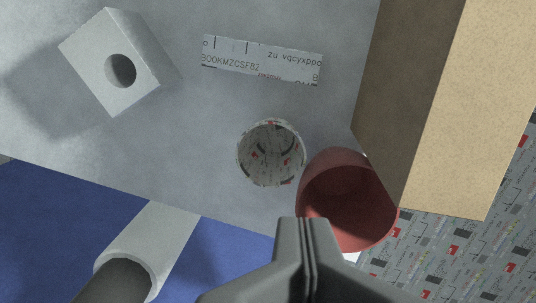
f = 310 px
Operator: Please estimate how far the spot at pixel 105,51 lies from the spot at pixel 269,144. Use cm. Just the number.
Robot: 17
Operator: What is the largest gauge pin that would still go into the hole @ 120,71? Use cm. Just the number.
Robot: 3
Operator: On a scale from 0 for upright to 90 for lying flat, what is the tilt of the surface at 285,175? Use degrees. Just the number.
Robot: 8
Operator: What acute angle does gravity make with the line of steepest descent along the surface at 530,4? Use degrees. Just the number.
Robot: 90
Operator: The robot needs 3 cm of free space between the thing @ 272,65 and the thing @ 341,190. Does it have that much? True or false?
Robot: True.
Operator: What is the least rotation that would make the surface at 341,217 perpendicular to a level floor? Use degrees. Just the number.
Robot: 11
